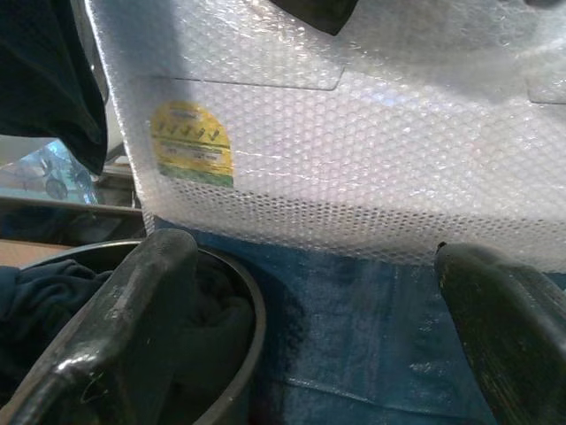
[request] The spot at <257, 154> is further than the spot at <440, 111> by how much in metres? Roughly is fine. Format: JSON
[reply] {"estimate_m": 0.05}
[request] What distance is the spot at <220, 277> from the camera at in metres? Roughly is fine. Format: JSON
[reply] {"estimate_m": 0.36}
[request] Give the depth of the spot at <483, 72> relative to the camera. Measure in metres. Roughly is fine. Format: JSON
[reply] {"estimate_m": 0.26}
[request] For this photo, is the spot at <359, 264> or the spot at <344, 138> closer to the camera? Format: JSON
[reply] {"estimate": "spot at <344, 138>"}
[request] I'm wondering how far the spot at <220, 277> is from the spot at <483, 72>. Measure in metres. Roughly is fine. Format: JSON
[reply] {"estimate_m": 0.29}
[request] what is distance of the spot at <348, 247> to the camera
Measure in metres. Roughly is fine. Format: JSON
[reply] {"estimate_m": 0.37}
